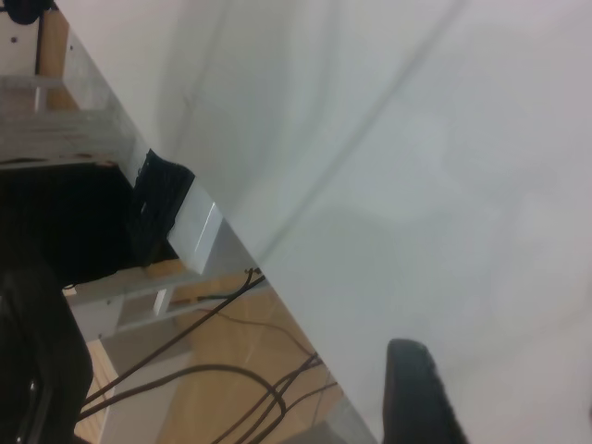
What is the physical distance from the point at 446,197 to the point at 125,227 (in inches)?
43.31

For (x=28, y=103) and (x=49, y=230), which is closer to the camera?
(x=49, y=230)

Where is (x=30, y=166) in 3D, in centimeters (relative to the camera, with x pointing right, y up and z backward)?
(-48.7, 11.3, -106.0)

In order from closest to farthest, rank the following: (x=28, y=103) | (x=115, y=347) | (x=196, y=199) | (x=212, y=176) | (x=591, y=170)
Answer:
(x=591, y=170)
(x=212, y=176)
(x=196, y=199)
(x=28, y=103)
(x=115, y=347)

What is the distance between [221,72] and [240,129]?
3.6 cm

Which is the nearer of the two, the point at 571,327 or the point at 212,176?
the point at 571,327

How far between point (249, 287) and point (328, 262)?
1.044 meters

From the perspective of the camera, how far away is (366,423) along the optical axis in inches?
11.33

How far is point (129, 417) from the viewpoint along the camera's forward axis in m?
2.215

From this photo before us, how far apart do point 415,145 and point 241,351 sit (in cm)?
166.1

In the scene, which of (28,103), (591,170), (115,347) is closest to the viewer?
(591,170)

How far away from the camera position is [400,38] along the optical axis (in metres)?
0.232

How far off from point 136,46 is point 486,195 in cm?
28.4

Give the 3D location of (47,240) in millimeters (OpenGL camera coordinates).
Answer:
(-489, -27, -1140)

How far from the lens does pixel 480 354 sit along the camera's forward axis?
0.750 ft

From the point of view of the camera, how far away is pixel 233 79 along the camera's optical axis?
32.2 centimetres

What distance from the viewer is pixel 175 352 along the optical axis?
6.796 feet

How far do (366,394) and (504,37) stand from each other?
17.7cm

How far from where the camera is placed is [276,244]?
1.046ft

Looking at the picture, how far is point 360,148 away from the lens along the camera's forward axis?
259mm

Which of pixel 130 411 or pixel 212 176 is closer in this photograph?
pixel 212 176

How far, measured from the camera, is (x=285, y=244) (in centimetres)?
31.3

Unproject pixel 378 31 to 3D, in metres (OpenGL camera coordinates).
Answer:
(0.037, 0.082, -0.239)
